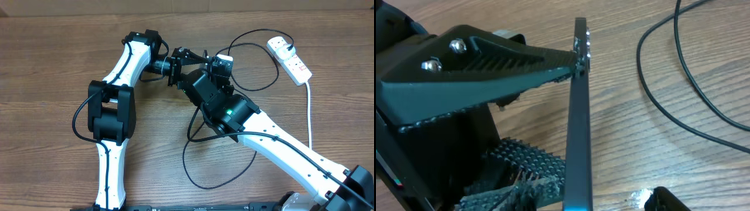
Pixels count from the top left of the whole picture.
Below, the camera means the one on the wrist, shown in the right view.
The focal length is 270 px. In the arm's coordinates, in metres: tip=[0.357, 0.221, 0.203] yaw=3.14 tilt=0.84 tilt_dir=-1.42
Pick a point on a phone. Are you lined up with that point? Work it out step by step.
Phone: at (575, 144)
Where the gripper would land if it went straight down: (596, 200)
Offset right in the image: about -0.004 m
Offset up in the image: about 0.016 m
Image right, in the arm's axes = (cos(yaw), sin(yaw)) = (cos(3.14), sin(3.14)) = (-1.000, 0.002)
Image up, in the arm's axes = (-sin(yaw), cos(yaw)) = (-0.002, -1.000)
Move = offset right * image right + offset up * image up = -0.004 * (-1.000, 0.002) + 0.016 * (-0.002, -1.000) = (0.004, -0.016) m
Goal = tip + move = (0.357, 0.221) + (0.004, -0.016) = (0.361, 0.205) m
Length of the move = sqrt(0.004^2 + (-0.016)^2) = 0.016 m
Lined up (within 0.02 m)? 0.016 < 0.02, so yes
